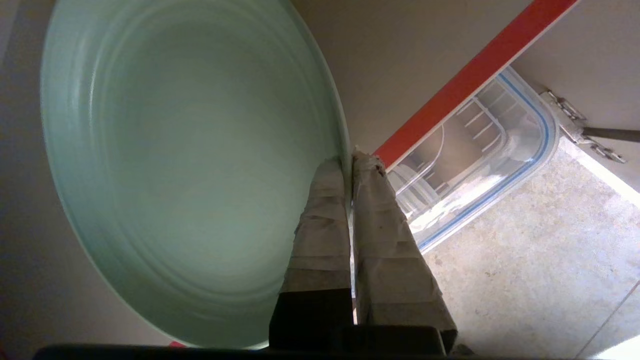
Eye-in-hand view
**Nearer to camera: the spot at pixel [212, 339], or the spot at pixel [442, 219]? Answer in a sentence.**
Measured from the camera, the closer of the spot at pixel [212, 339] and the spot at pixel [442, 219] is the spot at pixel [212, 339].

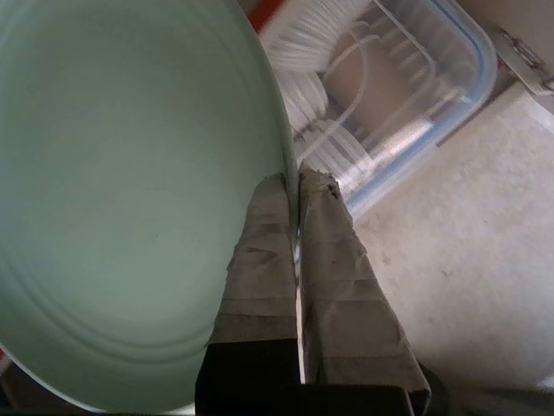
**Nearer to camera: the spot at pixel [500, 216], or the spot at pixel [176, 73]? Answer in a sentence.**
Measured from the camera, the closer of the spot at pixel [500, 216] and the spot at pixel [176, 73] is the spot at pixel [176, 73].

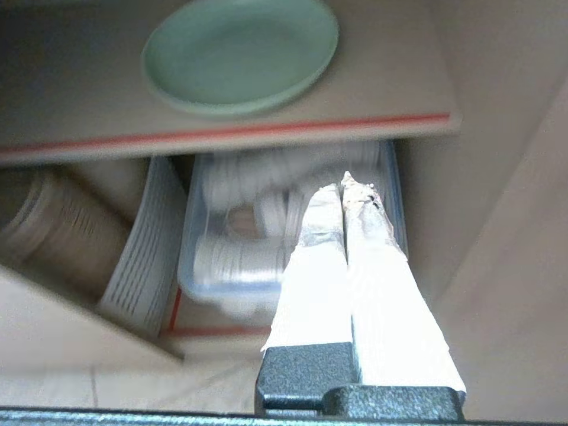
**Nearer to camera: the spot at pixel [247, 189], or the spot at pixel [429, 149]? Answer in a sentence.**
Measured from the camera, the closer of the spot at pixel [247, 189] and the spot at pixel [429, 149] is the spot at pixel [429, 149].

